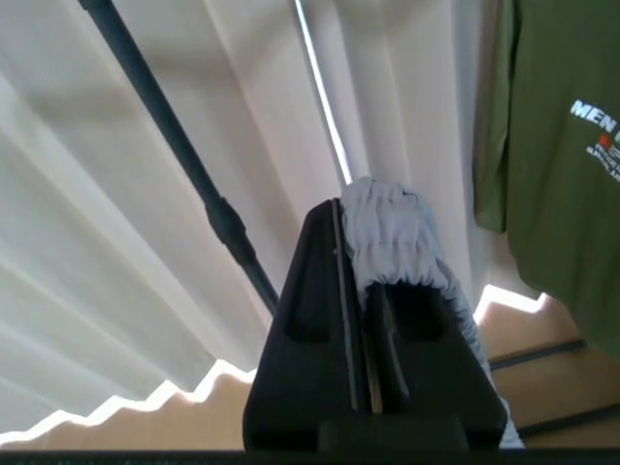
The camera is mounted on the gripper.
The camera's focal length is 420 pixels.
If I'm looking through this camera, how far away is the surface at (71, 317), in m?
Approx. 0.935m
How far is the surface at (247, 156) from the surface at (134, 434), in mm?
Approx. 1004mm
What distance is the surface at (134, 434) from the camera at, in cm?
Approx. 126.1cm
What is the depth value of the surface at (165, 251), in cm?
Approx. 82.8cm
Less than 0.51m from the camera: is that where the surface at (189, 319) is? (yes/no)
No
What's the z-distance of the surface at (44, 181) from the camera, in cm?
Approx. 68.1cm
